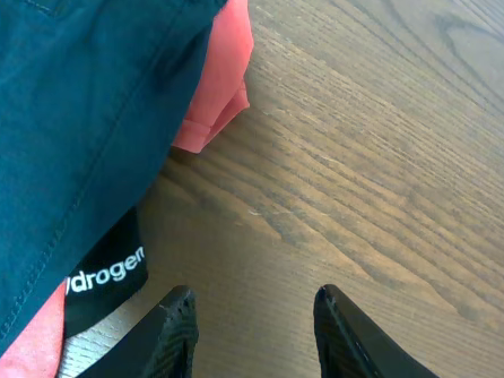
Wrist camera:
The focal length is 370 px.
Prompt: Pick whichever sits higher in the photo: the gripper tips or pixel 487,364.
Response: The gripper tips.

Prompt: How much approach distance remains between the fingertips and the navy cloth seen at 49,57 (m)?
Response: 0.108 m.

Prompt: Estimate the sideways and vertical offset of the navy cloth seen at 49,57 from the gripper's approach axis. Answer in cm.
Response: 9.8 cm left, then 4.6 cm up.

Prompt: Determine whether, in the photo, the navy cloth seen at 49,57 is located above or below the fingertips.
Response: Above.

